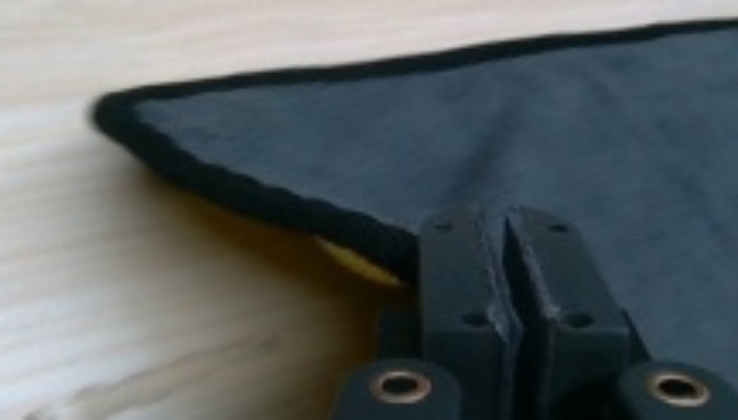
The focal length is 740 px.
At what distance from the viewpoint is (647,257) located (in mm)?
224

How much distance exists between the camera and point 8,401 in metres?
0.157

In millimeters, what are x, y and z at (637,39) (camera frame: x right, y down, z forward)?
(113, -72, 305)

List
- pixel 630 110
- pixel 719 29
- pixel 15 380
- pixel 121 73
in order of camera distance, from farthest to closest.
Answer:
pixel 719 29
pixel 630 110
pixel 121 73
pixel 15 380

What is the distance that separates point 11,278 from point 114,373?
0.112ft

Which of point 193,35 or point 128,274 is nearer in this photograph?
point 128,274

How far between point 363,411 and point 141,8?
0.694 ft

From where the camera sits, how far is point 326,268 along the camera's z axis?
0.196m

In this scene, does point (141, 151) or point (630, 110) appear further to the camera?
point (630, 110)

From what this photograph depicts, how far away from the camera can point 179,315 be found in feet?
0.583

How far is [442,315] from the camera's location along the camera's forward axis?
81 mm

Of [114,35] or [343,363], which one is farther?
[114,35]

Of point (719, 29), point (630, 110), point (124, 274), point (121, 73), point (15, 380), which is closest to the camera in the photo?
point (15, 380)

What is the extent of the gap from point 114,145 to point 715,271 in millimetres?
183

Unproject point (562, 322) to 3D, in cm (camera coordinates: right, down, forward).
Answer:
(2.1, 1.2, 7.9)

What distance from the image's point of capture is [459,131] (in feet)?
0.787

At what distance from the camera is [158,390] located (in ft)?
0.541

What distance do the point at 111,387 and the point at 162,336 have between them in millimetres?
16

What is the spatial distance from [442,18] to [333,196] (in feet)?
0.383

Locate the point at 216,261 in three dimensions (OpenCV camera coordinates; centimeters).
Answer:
(-3.8, 1.3, 19.0)

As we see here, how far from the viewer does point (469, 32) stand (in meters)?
0.285

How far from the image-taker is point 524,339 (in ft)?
0.283
